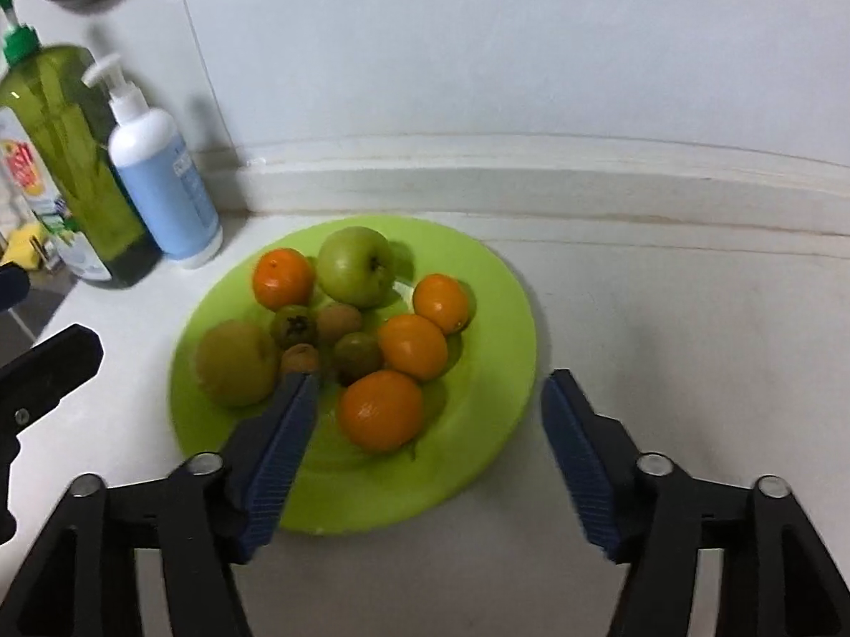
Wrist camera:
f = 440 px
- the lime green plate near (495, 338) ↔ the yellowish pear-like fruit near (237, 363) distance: 13.8 cm.
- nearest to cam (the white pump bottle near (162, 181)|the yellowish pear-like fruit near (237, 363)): The yellowish pear-like fruit.
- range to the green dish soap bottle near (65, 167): 24.8 cm.
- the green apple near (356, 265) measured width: 4.9 cm.
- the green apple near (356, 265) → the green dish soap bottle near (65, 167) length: 24.7 cm.
